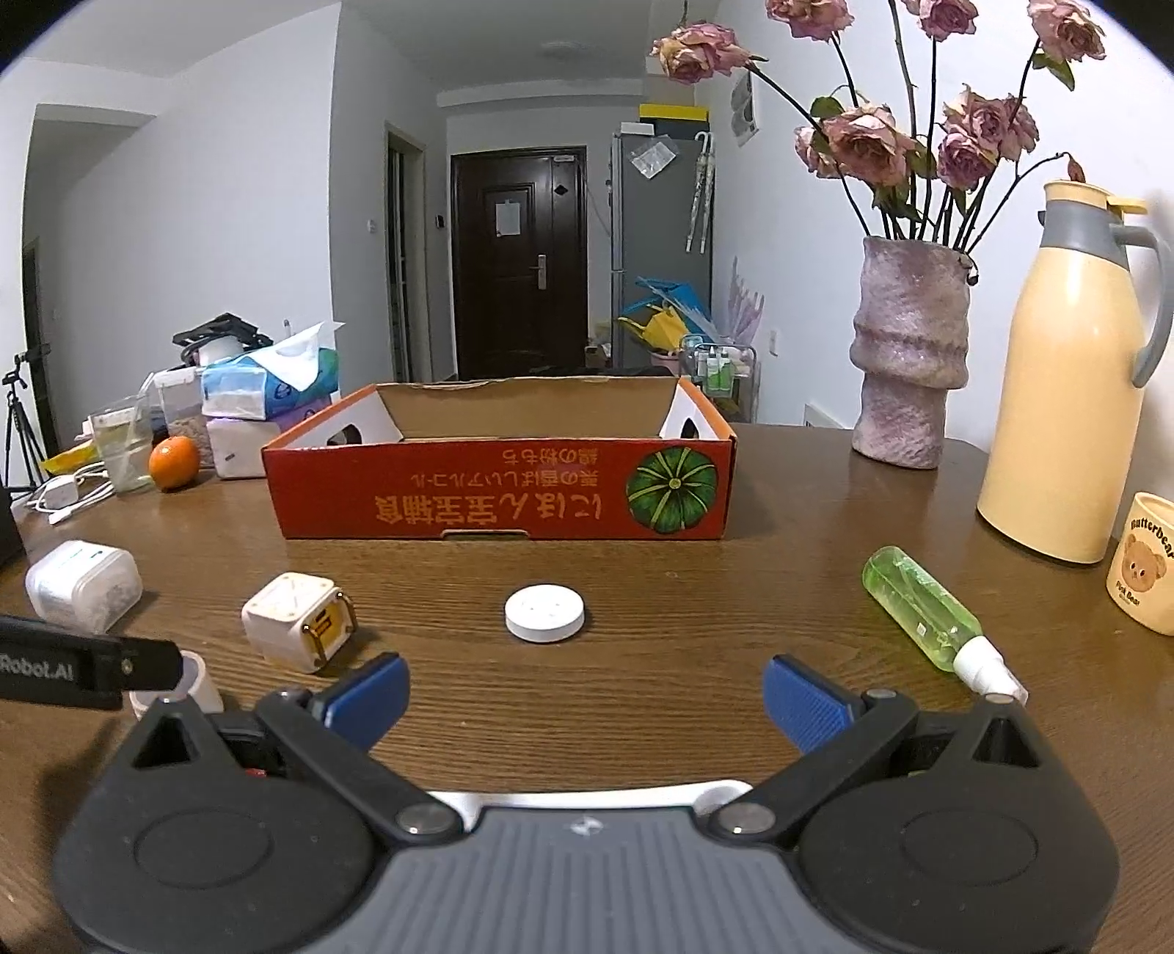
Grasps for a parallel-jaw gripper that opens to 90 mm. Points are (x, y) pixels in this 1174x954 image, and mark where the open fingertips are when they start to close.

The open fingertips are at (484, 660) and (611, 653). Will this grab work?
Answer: No

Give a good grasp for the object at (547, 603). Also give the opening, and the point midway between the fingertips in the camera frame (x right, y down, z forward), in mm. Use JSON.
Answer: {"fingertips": [[487, 622], [603, 616]], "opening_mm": 60, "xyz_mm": [-22, 46, 279]}

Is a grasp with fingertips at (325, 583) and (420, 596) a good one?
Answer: No

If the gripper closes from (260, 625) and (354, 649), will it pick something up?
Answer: Yes

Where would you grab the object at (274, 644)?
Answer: [[236, 641], [376, 637]]

